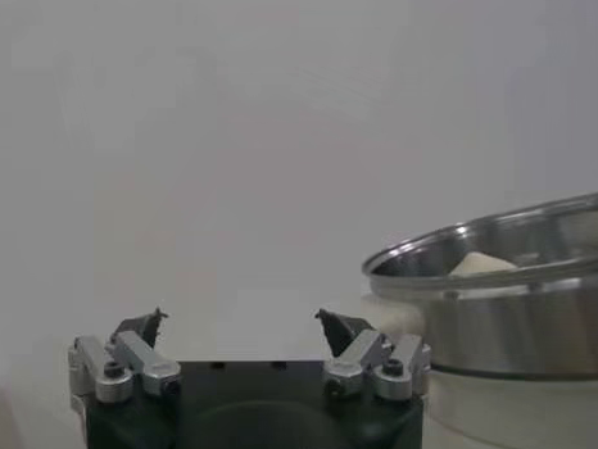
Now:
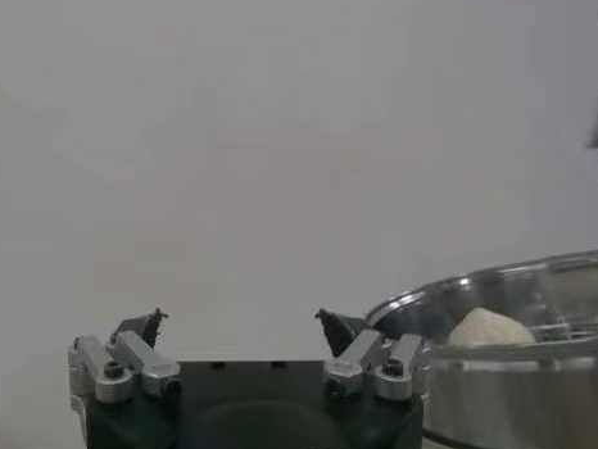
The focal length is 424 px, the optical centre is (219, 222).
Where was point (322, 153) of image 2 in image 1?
[321, 111]
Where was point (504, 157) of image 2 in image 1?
[504, 111]
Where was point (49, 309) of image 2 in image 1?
[54, 271]
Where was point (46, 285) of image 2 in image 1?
[51, 247]
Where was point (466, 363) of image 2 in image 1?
[460, 293]
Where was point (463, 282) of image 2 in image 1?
[461, 231]
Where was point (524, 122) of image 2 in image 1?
[524, 76]
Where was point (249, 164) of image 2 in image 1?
[249, 123]
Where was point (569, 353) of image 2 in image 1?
[556, 276]
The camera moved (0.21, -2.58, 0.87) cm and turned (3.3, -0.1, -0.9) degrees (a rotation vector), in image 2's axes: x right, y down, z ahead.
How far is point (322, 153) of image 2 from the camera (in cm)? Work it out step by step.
Same point in image 1: (321, 111)
Lens distortion: small
With the camera's turn undone = (321, 111) rotated by (-3.3, 0.1, 0.9) degrees = (322, 138)
Parallax in y = 138 − 153 = -15 px
Pixels from centre = 138 − 222 = -84 px
Depth = (focal length × move down − pixels from centre × move ahead) ÷ parallax = (424 × (-2.58) − (-84) × 0.87) ÷ (-15) = (-1093.92 − (-73.08)) ÷ (-15) = -1020.84 ÷ (-15) = 68.1 cm
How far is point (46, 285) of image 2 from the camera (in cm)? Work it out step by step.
Same point in image 1: (51, 247)
Lens distortion: small
With the camera's turn undone = (51, 247) rotated by (-3.3, 0.1, 0.9) degrees = (50, 269)
Parallax in y = 269 − 285 = -16 px
Pixels from centre = 269 − 222 = 47 px
Depth = (focal length × move down − pixels from centre × move ahead) ÷ parallax = (424 × (-2.58) − 47 × 0.87) ÷ (-16) = (-1093.92 − 40.89) ÷ (-16) = -1134.81 ÷ (-16) = 70.9 cm
